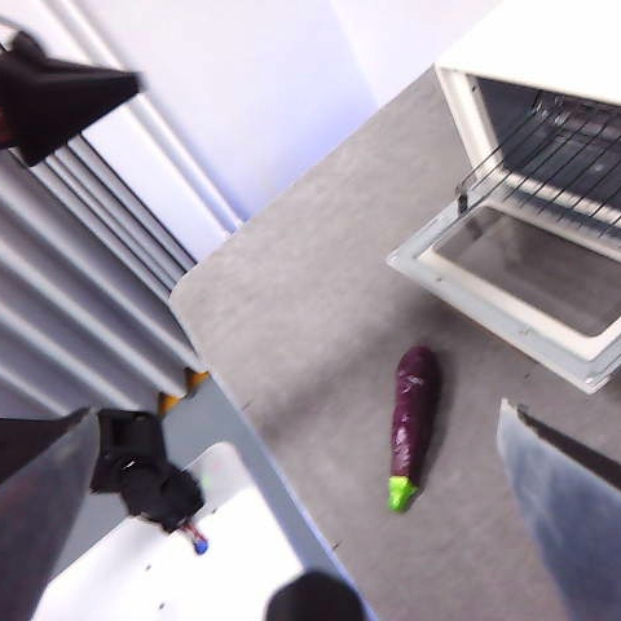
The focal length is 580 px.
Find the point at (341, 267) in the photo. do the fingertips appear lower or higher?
lower
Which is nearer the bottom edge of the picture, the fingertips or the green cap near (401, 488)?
the green cap near (401, 488)
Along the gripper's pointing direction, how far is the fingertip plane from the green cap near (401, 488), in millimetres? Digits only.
322
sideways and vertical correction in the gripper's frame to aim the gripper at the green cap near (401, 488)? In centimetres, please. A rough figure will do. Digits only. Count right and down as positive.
+9, +27
